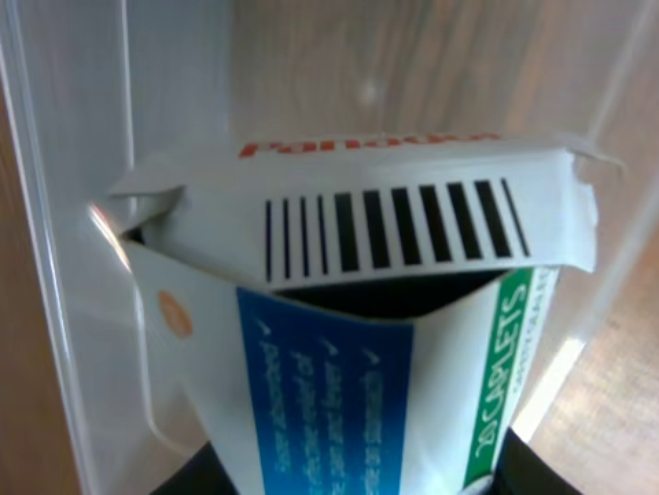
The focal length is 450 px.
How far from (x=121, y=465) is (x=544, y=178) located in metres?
0.370

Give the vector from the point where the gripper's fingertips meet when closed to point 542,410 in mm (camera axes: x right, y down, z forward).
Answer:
(113, 59, 147)

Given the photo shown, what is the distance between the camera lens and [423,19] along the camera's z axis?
0.533 feet

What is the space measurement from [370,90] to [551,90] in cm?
7.1

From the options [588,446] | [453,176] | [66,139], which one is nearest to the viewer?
[453,176]

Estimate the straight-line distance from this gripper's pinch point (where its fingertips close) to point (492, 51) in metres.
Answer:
0.138

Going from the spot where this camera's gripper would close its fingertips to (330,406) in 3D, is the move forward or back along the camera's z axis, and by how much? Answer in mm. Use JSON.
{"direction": "back", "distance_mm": 38}

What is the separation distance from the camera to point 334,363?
5.4 cm

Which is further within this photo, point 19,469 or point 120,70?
point 19,469

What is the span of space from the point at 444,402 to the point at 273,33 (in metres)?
0.161

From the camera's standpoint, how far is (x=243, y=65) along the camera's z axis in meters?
0.183

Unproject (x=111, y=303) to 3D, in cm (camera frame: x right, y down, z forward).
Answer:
(-12.1, 3.1, 26.0)

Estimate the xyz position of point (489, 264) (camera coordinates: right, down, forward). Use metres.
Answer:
(0.019, 0.002, 0.052)

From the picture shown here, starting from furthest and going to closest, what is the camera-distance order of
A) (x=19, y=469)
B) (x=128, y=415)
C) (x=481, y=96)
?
(x=19, y=469), (x=128, y=415), (x=481, y=96)

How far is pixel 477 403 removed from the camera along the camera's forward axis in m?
0.059

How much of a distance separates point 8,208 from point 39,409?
0.157m

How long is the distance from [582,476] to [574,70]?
0.242 metres

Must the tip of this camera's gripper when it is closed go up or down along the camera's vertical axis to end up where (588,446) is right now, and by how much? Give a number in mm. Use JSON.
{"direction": "down", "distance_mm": 83}

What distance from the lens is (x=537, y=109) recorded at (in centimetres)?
16.9

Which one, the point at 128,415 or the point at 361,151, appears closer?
the point at 361,151

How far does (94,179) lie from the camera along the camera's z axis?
222 millimetres

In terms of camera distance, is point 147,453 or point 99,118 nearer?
point 99,118

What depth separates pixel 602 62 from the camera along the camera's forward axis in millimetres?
157

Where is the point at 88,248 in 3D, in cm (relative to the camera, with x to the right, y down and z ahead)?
(-12.5, 0.0, 24.3)

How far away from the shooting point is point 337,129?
0.618 feet

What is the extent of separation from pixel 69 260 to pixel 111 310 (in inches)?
1.38

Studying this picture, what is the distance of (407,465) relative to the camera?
60 mm
